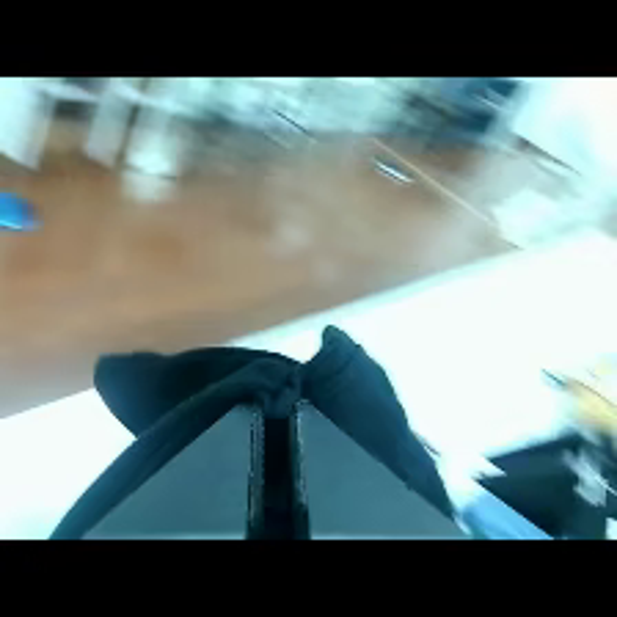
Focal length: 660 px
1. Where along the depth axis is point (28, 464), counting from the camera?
824 millimeters
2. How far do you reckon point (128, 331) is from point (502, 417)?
768 millimeters
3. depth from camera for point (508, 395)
1423 millimeters
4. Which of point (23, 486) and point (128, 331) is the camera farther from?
point (128, 331)
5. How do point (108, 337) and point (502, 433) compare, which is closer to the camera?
point (108, 337)
